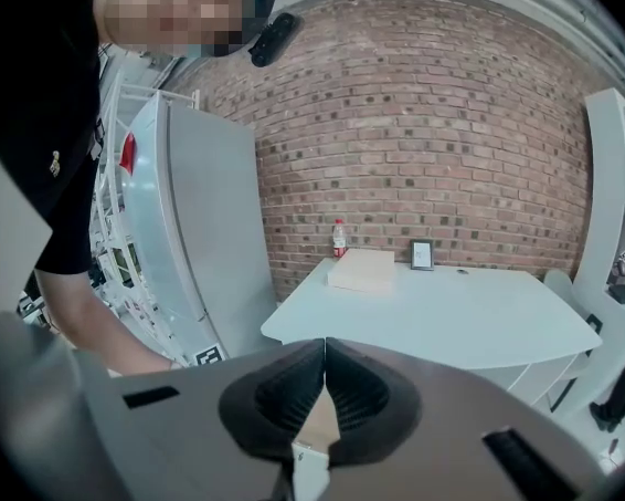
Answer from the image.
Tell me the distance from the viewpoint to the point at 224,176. About 67.5 cm
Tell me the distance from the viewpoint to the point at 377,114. About 62.6 cm
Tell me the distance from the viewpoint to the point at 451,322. About 37.2 cm
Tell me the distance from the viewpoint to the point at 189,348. About 76.6 cm
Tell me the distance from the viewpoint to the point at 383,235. About 80.0 cm
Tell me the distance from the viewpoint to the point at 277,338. About 41.8 cm
